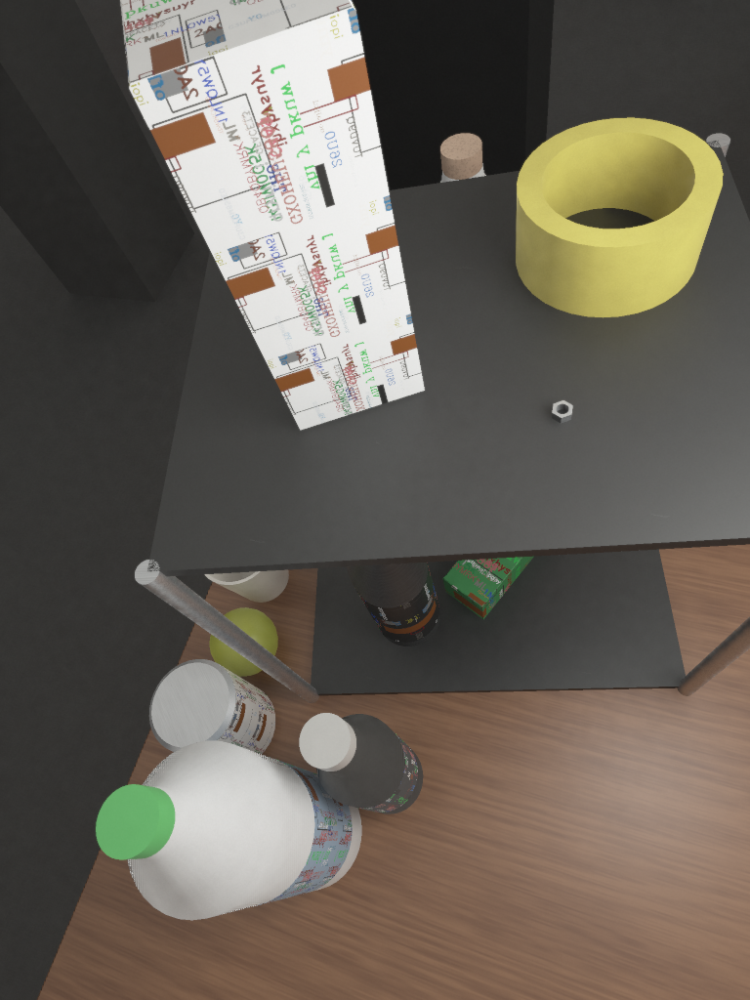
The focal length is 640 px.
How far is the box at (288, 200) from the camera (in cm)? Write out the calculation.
Actual size ~ 7.3 cm
Edges: (194, 217), (387, 183)
Apparent size = sqrt((387 - 194)**2 + (217 - 183)**2) = 196 px
Depth = focal length * actual size / apparent size = 640 * 7.3 / 196 = 23.8 cm
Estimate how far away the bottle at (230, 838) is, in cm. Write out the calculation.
Actual size ~ 9.0 cm
Edges: (206, 741), (248, 907)
Apparent size = sqrt((248 - 206)**2 + (907 - 741)**2) = 171 px
Depth = focal length * actual size / apparent size = 640 * 9.0 / 171 = 33.7 cm
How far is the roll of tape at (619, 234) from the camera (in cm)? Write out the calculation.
Actual size ~ 11.1 cm
Edges: (619, 118), (619, 315)
Apparent size = 315 - 118 = 197 px
Depth = focal length * actual size / apparent size = 640 * 11.1 / 197 = 36.1 cm
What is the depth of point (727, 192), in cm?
37.9
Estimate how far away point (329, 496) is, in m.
0.330
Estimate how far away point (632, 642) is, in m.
0.571
